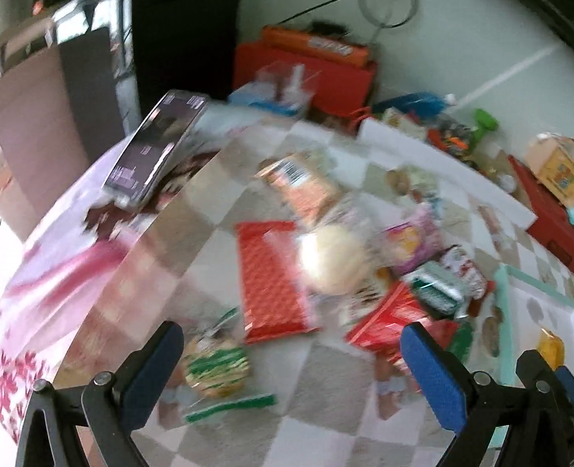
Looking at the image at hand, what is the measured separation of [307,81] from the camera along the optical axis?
0.472 meters

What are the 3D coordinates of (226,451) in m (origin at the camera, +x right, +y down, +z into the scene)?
(-0.044, 0.155, 0.132)

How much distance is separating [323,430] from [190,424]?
0.100 meters

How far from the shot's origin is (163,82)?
0.367 metres

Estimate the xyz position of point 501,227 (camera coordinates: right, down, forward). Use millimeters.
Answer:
(364, -18, 326)

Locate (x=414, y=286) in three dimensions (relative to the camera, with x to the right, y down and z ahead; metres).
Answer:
(0.117, 0.047, 0.213)

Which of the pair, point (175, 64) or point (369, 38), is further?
point (369, 38)

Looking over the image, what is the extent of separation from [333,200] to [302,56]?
0.388m

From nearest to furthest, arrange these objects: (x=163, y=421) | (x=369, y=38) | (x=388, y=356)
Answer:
(x=163, y=421), (x=388, y=356), (x=369, y=38)

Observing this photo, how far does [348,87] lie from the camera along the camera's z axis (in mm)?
453

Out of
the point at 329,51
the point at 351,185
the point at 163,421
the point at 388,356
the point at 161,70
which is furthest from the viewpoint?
the point at 329,51

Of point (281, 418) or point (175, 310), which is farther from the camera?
point (175, 310)

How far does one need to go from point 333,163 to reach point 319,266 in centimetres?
19.5

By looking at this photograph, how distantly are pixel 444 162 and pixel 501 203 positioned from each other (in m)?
0.150

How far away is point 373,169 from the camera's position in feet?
1.116

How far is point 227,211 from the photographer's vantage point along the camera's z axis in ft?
0.859

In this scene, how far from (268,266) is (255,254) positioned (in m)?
0.017

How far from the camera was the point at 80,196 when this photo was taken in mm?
250

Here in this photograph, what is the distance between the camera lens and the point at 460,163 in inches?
14.19

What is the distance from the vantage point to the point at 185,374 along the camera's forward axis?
0.148m

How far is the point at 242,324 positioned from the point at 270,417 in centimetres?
7.9

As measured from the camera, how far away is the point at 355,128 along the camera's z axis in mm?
410

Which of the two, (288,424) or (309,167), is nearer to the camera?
(288,424)
